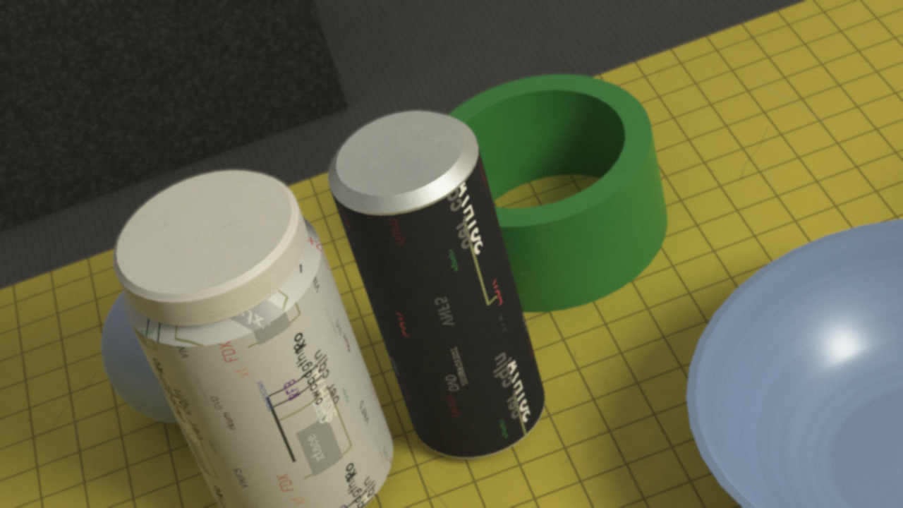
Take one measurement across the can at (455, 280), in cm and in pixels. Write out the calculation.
Physical size ≈ 5.2 cm
Opposite edges: (371, 304), (510, 266)
Size in the image = √((510 − 371)² + (304 − 266)²) = 144 px
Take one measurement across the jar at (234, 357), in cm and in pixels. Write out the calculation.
Physical size ≈ 7.0 cm
Opposite edges: (160, 385), (347, 317)
Size in the image = √((347 − 160)² + (385 − 317)²) = 199 px
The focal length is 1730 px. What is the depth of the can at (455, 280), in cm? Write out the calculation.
Depth = focal length × physical size / size in the image = 1730 × 5.2 / 144 = 62.5 cm
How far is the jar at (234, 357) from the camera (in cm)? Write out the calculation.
Depth = focal length × physical size / size in the image = 1730 × 7.0 / 199 = 60.9 cm
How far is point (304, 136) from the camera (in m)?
2.028
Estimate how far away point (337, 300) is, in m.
0.613
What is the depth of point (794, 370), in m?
0.638
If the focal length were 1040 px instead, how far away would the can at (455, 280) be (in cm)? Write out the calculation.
Depth = focal length × physical size / size in the image = 1040 × 5.2 / 144 = 37.6 cm
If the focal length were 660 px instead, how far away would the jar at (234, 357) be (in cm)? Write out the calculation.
Depth = focal length × physical size / size in the image = 660 × 7.0 / 199 = 23.2 cm
